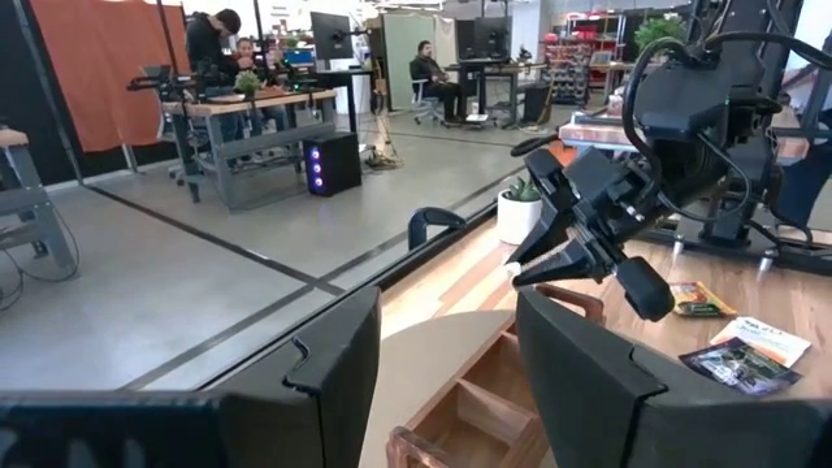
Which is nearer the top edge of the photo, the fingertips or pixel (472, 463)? The fingertips.
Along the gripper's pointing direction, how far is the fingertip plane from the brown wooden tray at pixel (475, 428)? Approx. 0.177 m.
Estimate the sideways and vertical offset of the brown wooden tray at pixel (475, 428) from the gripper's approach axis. 0.036 m right, 0.213 m down.
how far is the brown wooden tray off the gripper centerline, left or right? 0.036 m right.
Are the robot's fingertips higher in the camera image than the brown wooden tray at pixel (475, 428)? Yes.
